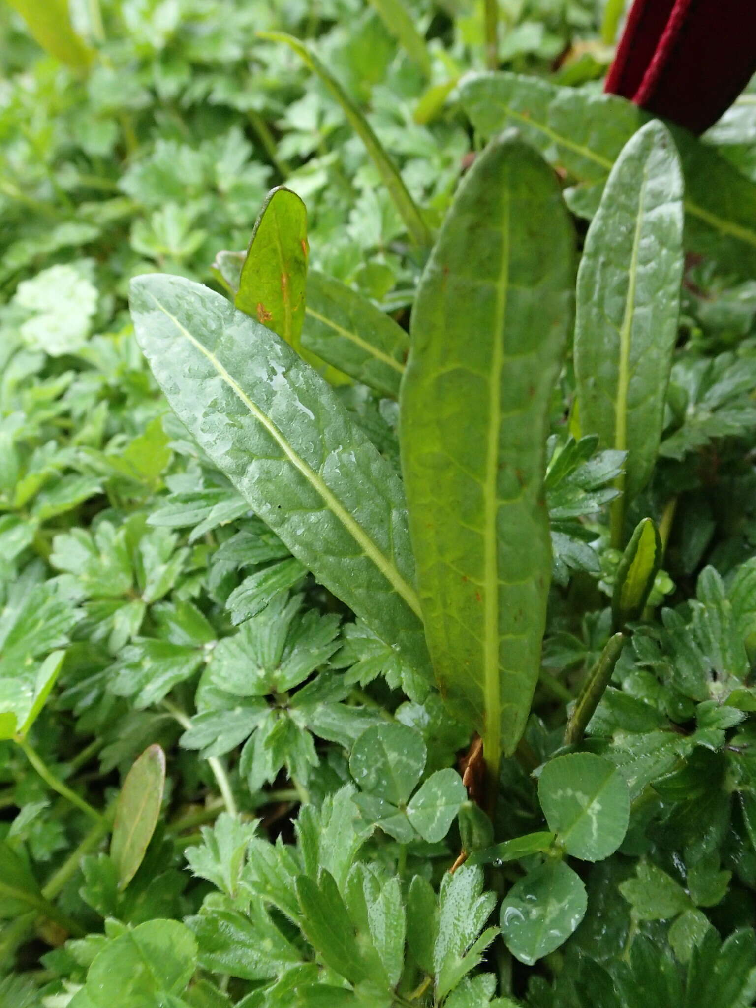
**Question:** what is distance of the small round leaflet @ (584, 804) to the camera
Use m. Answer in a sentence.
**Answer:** Relative to the camera, the small round leaflet @ (584, 804) sits at a depth of 0.131 m.

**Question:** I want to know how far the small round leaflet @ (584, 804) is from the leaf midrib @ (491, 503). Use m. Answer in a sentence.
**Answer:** As the crow flies, the small round leaflet @ (584, 804) to the leaf midrib @ (491, 503) is 0.046 m.

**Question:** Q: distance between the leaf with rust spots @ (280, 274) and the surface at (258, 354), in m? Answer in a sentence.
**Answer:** The distance of the leaf with rust spots @ (280, 274) from the surface at (258, 354) is about 0.014 m.

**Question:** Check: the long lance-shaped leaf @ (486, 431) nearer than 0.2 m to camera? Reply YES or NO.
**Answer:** YES

